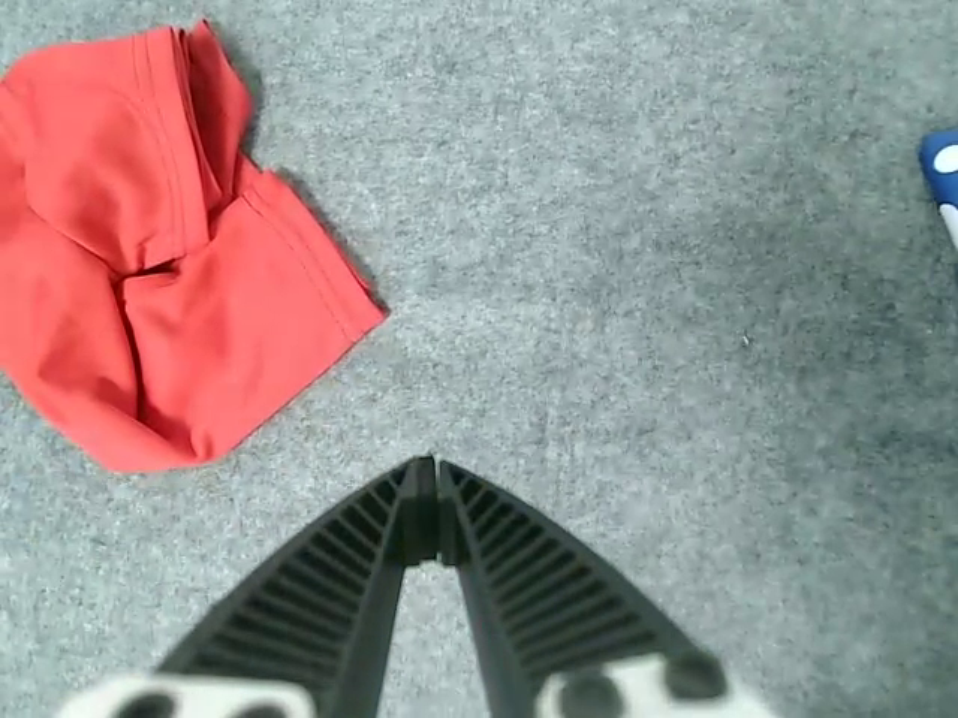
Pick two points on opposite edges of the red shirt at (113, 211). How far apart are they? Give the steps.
Physical size ≈ 19.7 cm
Edge pixels: (21, 60), (249, 434)
Size in pixels = sqrt((249 - 21)^2 + (434 - 60)^2) = 438 px
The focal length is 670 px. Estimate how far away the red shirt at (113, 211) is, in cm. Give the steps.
Distance from the camera = focal length * physical size / size in pixels = 670 * 19.7 / 438 = 30.1 cm
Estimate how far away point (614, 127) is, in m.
0.296
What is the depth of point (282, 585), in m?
0.094
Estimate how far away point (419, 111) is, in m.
0.315
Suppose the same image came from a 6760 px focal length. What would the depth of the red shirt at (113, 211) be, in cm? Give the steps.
Distance from the camera = focal length * physical size / size in pixels = 6760 * 19.7 / 438 = 304.0 cm
